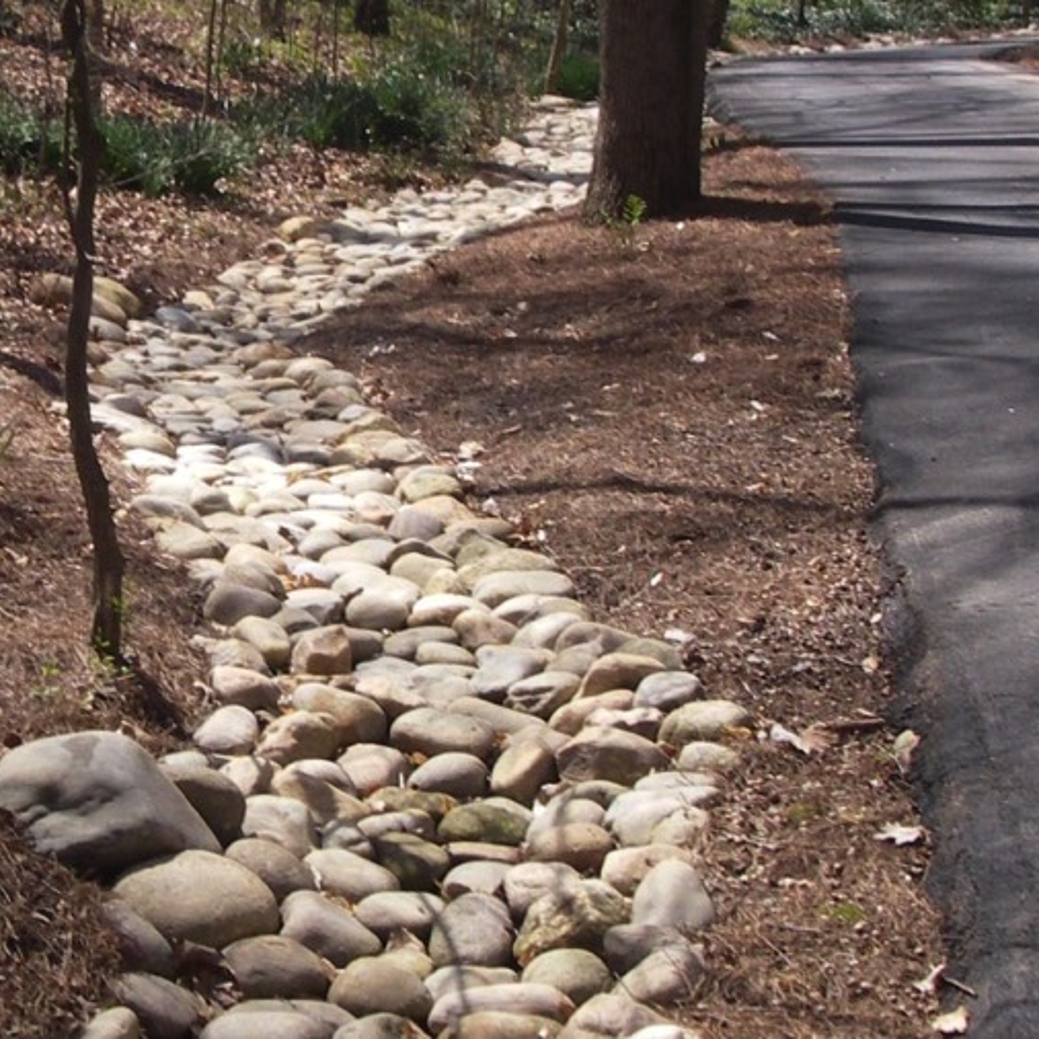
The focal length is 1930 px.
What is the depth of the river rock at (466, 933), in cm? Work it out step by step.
Edge pixels: (429, 935), (514, 935)
True span ≈ 22.0 cm
Apparent span = 514 - 429 = 85 px
Depth = focal length · true span / apparent span = 1930 · 22.0 / 85 = 499.5 cm
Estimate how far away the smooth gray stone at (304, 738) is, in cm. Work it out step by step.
Edge pixels: (258, 746), (342, 734)
True span ≈ 26.2 cm
Apparent span = √((342 - 258)² + (746 - 734)²) = 85 px
Depth = focal length · true span / apparent span = 1930 · 26.2 / 85 = 594.9 cm
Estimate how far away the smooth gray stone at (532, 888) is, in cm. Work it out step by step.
Edge pixels: (510, 912), (573, 869)
True span ≈ 20.6 cm
Apparent span = √((573 - 510)² + (912 - 869)²) = 76 px
Depth = focal length · true span / apparent span = 1930 · 20.6 / 76 = 523.1 cm
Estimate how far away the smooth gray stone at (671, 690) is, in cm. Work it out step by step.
Edge pixels: (635, 690), (702, 690)
True span ≈ 21.1 cm
Apparent span = 702 - 635 = 67 px
Depth = focal length · true span / apparent span = 1930 · 21.1 / 67 = 607.8 cm
